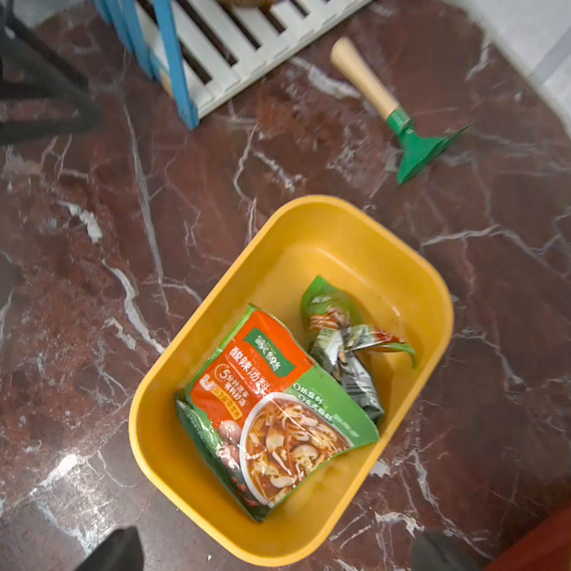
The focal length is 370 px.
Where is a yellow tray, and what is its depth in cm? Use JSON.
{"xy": [317, 237], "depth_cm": 33.2}
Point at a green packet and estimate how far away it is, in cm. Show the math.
Position in the image: (270, 418)
Edge pixels: (212, 353), (313, 471)
Size in pixels = √((313 − 212)² + (471 − 353)²) = 155 px
True size ≈ 12.4 cm
Distance = focal length × true size ÷ size in pixels = 370 × 12.4 ÷ 155 = 29.6 cm
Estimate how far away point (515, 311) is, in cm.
35.4
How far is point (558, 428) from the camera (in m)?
0.335
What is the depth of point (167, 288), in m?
0.346
